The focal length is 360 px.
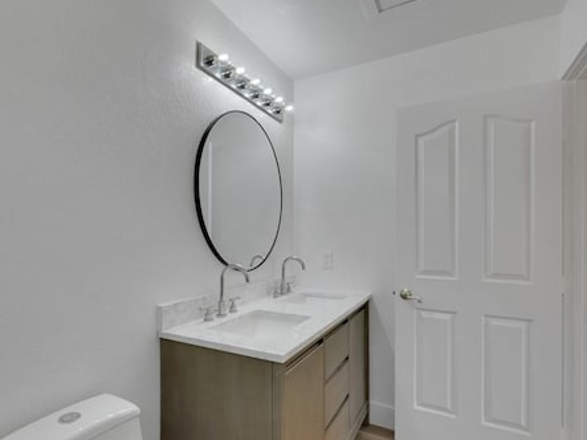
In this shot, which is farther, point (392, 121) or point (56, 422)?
point (392, 121)

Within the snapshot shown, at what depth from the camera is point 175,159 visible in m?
1.57

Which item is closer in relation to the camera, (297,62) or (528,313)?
(528,313)

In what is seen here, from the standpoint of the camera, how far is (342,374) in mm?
1905

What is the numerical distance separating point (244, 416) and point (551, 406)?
5.22ft

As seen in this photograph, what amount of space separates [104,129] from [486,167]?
1.89 m

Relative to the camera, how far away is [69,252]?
1088 mm

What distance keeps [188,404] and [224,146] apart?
125 centimetres

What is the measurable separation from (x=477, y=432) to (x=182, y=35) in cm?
250

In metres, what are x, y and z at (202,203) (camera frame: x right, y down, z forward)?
(-0.45, -0.08, 1.70)

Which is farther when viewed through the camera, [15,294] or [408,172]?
[408,172]

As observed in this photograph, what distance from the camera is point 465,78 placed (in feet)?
7.71

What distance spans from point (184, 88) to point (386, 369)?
206 cm

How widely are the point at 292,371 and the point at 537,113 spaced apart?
1.76 meters

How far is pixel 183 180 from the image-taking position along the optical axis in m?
1.61

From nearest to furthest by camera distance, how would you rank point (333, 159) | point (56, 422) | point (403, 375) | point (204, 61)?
1. point (56, 422)
2. point (204, 61)
3. point (403, 375)
4. point (333, 159)

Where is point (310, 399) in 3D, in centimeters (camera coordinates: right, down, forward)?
(6, 74, 147)

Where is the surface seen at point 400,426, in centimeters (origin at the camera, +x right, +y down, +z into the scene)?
(62, 122, 218)

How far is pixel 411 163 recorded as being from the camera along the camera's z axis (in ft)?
7.29

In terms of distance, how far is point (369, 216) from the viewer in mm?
2486

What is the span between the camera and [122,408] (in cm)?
102

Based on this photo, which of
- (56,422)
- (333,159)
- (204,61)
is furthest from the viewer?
(333,159)

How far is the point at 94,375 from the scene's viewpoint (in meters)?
1.15
